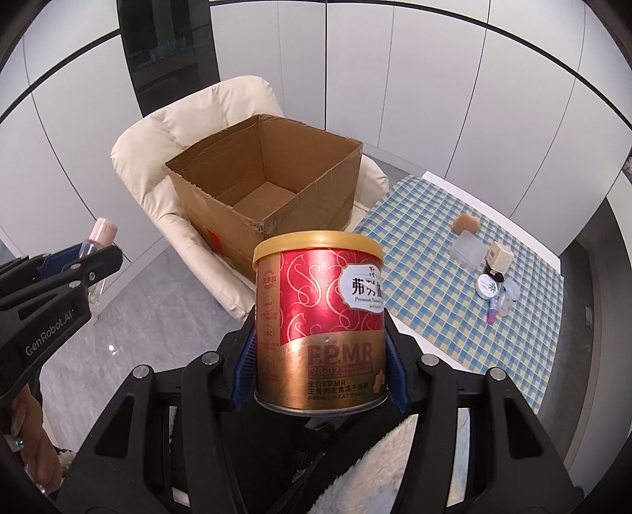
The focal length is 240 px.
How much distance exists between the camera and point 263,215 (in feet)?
2.001

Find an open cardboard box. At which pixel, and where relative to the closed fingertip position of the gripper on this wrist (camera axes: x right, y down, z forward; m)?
(237, 222), offset (-0.113, -0.076, 0.199)

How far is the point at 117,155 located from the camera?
38.7 centimetres

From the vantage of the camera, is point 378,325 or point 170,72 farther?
point 170,72

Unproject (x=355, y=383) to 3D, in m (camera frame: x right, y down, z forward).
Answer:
(0.013, 0.046, 0.074)

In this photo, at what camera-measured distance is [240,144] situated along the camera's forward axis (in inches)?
21.63

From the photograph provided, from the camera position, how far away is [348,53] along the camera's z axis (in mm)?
1074

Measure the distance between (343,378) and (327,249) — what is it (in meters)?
0.046

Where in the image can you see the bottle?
(99, 245)

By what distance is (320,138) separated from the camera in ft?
1.577

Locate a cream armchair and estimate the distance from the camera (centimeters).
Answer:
(142, 158), 43.2 centimeters

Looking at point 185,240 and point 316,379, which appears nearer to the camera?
point 316,379

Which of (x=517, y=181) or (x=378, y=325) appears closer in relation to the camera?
(x=378, y=325)

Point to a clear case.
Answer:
[467, 247]

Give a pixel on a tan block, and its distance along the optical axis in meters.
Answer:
[465, 223], 0.492 meters

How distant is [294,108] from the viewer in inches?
49.81

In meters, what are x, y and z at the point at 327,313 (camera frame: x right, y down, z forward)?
(0.003, 0.021, 0.080)

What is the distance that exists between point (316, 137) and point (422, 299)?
39.7 cm

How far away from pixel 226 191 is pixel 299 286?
589 mm

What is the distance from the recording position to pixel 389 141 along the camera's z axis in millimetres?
1352

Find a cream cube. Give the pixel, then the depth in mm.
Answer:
(501, 255), 419 mm

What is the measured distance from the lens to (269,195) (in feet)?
2.155

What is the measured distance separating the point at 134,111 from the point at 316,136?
73.8 centimetres
